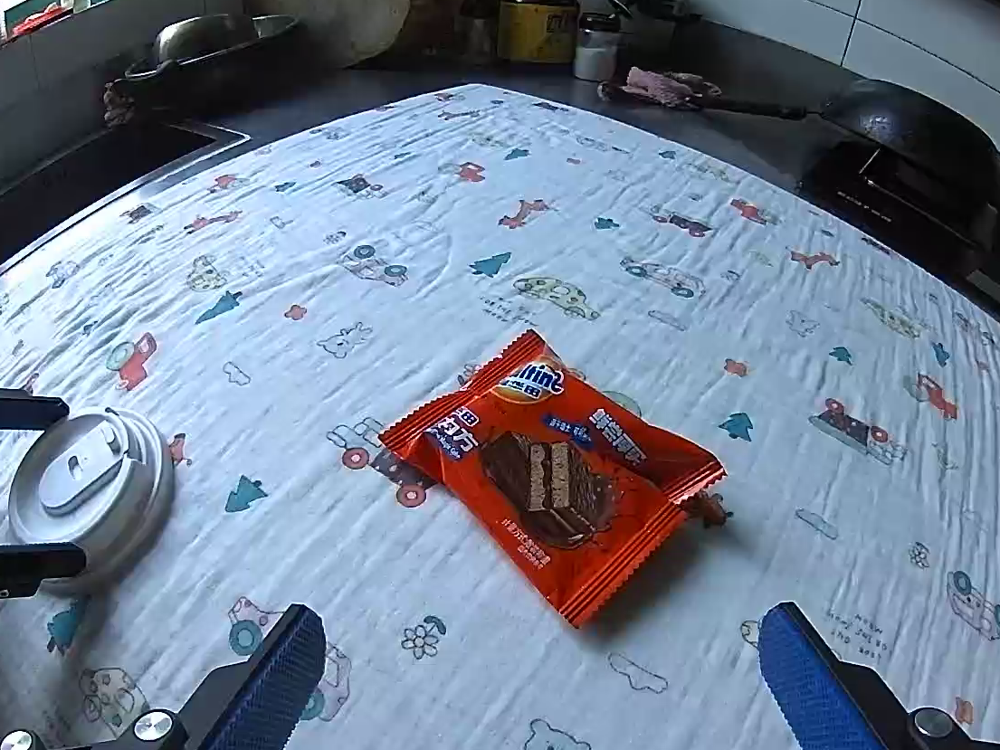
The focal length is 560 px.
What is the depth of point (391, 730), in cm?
15.5
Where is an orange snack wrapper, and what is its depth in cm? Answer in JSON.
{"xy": [572, 482], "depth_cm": 20.1}
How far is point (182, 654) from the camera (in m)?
0.158
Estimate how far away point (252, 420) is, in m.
0.225
